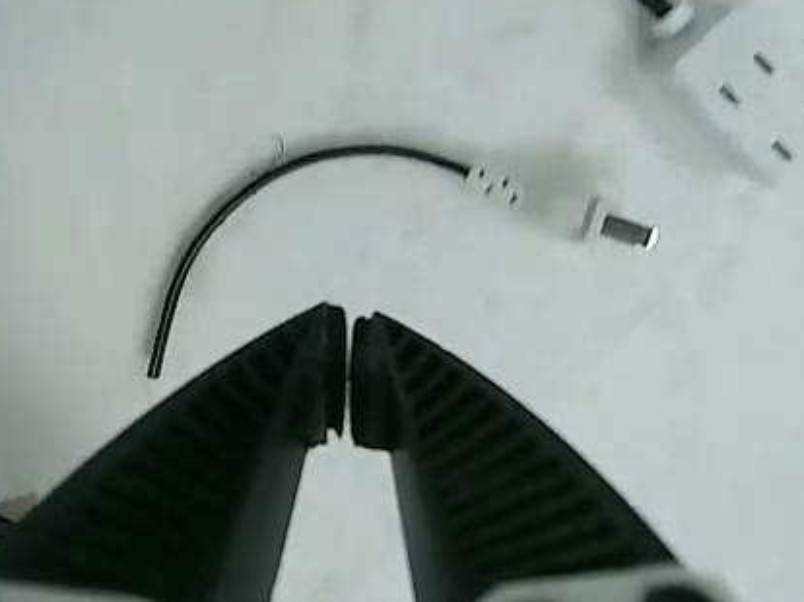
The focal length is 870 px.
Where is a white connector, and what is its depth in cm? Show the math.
Location: (740, 84)
Edge pixels: (703, 35), (800, 156)
Apparent size = √((800 - 703)² + (156 - 35)²) = 155 px
True size ≈ 4.8 cm
Distance from the camera = focal length × true size / apparent size = 870 × 4.8 / 155 = 26.9 cm
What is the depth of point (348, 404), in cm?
12.9
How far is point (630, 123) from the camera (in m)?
0.26
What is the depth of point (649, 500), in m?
0.29
